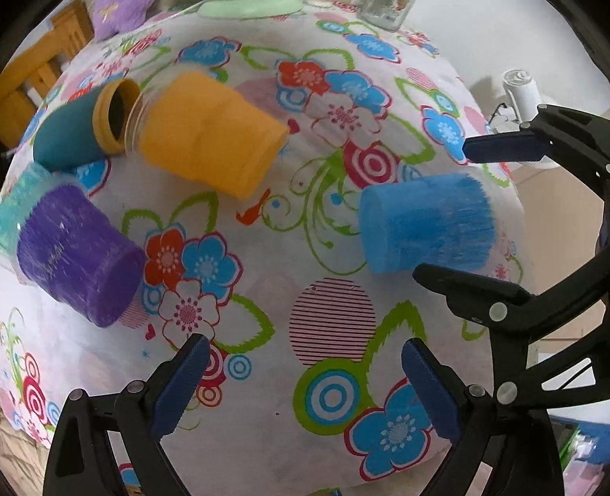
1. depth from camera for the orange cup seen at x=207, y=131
Its depth is about 10.6 centimetres.
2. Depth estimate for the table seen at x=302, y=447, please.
That's 12.2 centimetres.
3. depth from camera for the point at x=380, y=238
12.6 centimetres from the camera.
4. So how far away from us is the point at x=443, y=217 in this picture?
Somewhere near 11.2 centimetres.
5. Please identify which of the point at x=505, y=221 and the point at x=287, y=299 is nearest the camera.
Going with the point at x=287, y=299.
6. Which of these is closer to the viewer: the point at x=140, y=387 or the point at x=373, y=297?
The point at x=140, y=387 is closer.
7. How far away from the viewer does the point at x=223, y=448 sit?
That's 11.3 centimetres.
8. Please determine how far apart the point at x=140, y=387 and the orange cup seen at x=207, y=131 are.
Roughly 11.8 centimetres.
